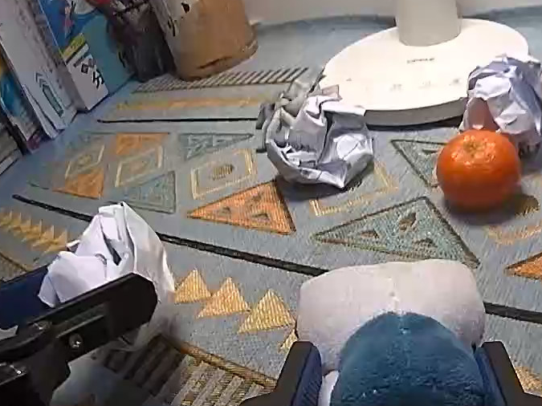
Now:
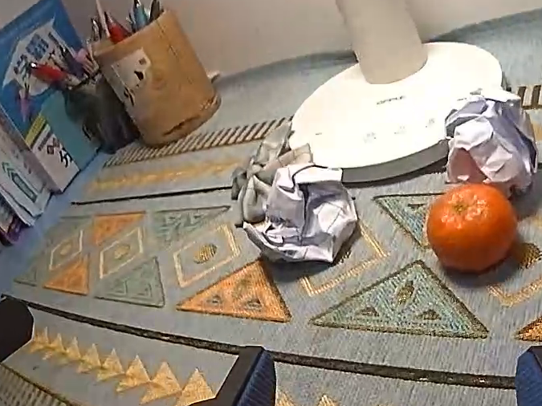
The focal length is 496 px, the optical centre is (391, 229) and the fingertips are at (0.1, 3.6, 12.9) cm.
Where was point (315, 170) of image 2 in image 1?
[342, 103]
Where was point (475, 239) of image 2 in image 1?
[480, 176]
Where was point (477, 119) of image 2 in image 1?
[498, 76]
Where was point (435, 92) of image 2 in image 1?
[464, 58]
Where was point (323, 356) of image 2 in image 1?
[320, 267]
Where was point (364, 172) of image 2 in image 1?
[386, 116]
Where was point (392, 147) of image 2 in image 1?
[415, 98]
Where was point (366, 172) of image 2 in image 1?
[388, 116]
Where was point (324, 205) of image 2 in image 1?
[344, 135]
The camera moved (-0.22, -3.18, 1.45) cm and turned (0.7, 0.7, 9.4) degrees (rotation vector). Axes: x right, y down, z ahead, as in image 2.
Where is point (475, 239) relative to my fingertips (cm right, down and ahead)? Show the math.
Same point in image 1: (480, 176)
Lens distortion: small
With the camera's turn undone = (480, 176) rotated by (-0.7, -0.7, -9.4) degrees = (464, 169)
Shift in y = 169 - 239 = -70 px
Pixels from centre = 169 - 229 = -60 px
Depth = (focal length · move down - pixels from centre · move ahead) / shift = (496 · (-3.18) - (-60) · 1.45) / (-70) = (-1577.28 - (-87)) / (-70) = -1490.28 / (-70) = 21.3 cm
Right of the camera = (x - centre x) · depth / focal length = (475 - 391) · 21.3 / 496 = 3.6 cm
Down from the camera = (y - centre y) · depth / focal length = (239 - 229) · 21.3 / 496 = 0.4 cm
From the fingertips = (right, down, depth) - fingertips = (3.6, 0.4, 21.3) - (0.1, 3.6, 12.9) = (3.5, -3.2, 8.4) cm
Between the fingers? no
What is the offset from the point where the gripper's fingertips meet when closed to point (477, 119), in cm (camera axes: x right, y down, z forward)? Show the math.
Same point in image 1: (498, 76)
Lens distortion: too large to triangulate
Depth by eye ≈ 23.0 cm
Right of the camera = (x - centre x) · depth / focal length = (477 - 391) · 23.0 / 496 = 4.0 cm
Down from the camera = (y - centre y) · depth / focal length = (119 - 229) · 23.0 / 496 = -5.1 cm
From the fingertips = (right, down, depth) - fingertips = (4.0, -5.1, 23.0) - (0.1, 3.6, 12.9) = (3.9, -8.7, 10.1) cm
Between the fingers? no
